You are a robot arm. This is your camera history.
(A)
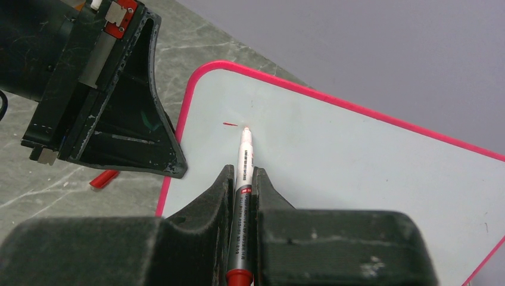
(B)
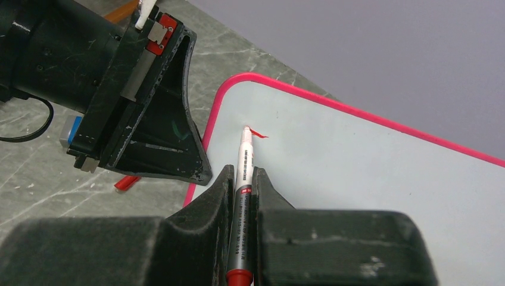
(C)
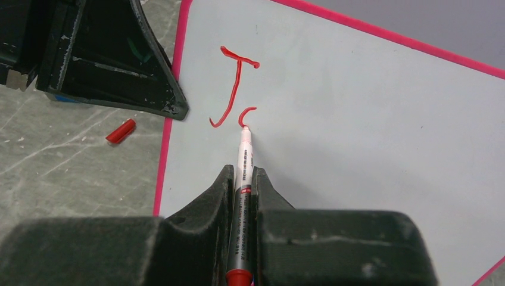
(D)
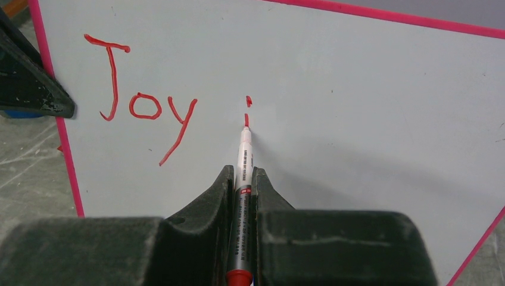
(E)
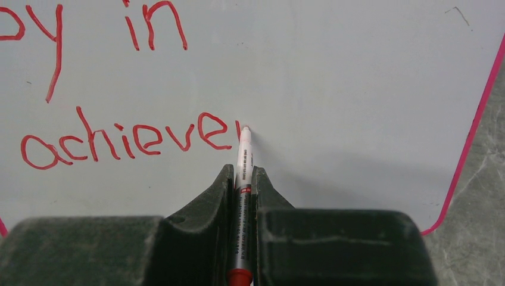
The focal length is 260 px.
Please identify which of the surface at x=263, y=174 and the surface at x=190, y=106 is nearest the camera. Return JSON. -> {"value": "surface at x=263, y=174"}
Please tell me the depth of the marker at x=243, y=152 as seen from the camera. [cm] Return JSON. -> {"value_cm": 16.5}
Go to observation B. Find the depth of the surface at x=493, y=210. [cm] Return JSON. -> {"value_cm": 27.1}
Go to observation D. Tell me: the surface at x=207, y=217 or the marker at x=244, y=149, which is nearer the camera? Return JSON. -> {"value": "surface at x=207, y=217"}
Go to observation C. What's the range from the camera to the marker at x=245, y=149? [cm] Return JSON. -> {"value_cm": 16.7}
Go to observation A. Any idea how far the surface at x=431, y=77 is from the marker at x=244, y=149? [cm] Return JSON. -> {"value_cm": 53.2}
